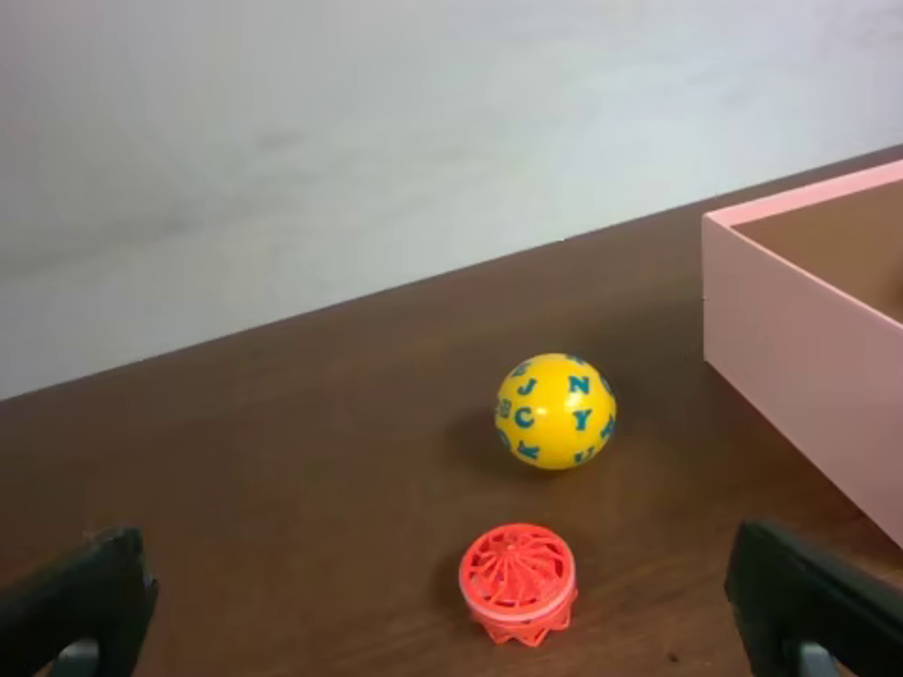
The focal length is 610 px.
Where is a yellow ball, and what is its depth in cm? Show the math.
Position in the image: (554, 410)
Edge pixels: (495, 411), (614, 411)
Span in the image = 614 − 495 = 119 px
Real span ≈ 6.4 cm
Distance = focal length × real span ÷ span in the image = 610 × 6.4 ÷ 119 = 32.8 cm
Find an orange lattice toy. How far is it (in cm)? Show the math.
Position in the image: (516, 565)
Edge pixels: (494, 528), (547, 633)
Span in the image = √((547 − 494)² + (633 − 528)²) = 118 px
Real span ≈ 5.2 cm
Distance = focal length × real span ÷ span in the image = 610 × 5.2 ÷ 118 = 26.9 cm
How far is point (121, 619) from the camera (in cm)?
8.6
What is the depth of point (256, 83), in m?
0.533
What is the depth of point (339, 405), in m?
0.470
